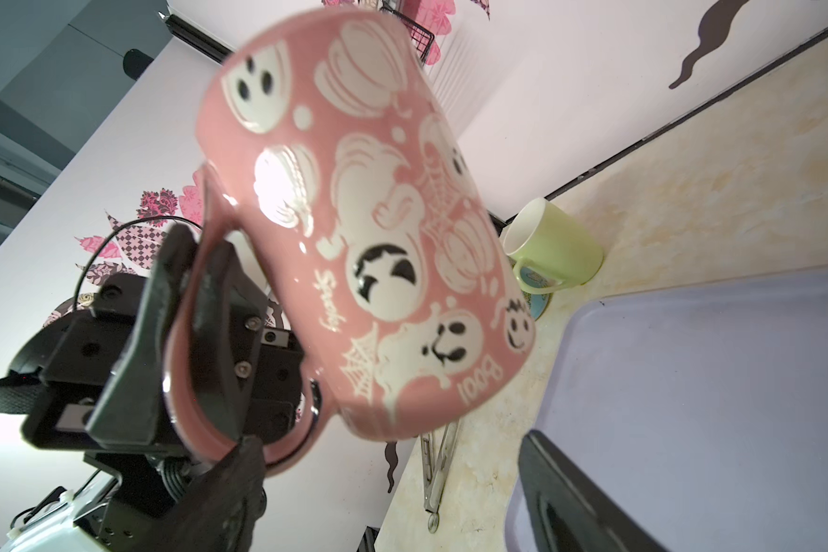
the mug seen at (555, 252) lateral side vs the fingertips: right
end effector approach offset of the mug seen at (555, 252) (centimetres): 30
